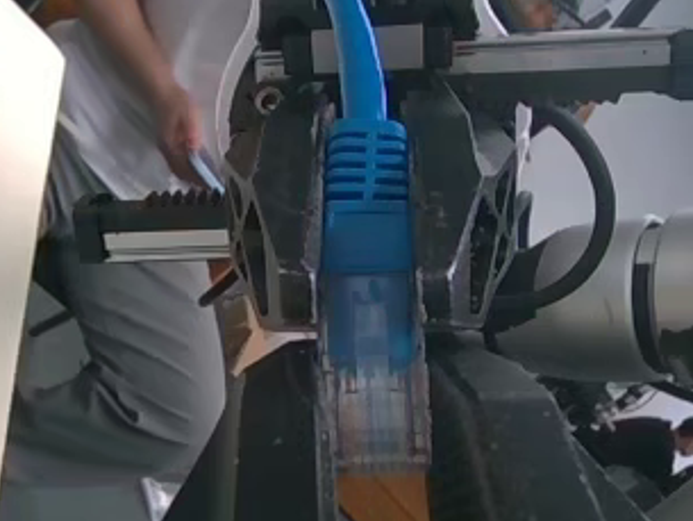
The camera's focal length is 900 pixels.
<question>The plug at (371, 381) — depth? Answer in inches.</question>
<answer>4 in.</answer>
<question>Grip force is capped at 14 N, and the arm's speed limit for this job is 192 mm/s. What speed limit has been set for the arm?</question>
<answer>The arm's speed limit is 192 mm/s.</answer>
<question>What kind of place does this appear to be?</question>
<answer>It looks like an indoor workspace with robot equipment and people in the background.</answer>
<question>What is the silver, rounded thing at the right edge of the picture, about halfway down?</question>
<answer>Part of a robot arm</answer>
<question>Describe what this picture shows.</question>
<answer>A dark robotic gripper holds a blue network cable by its clear-ended connector, with a person in a white top and grey trousers standing behind it on the left.</answer>
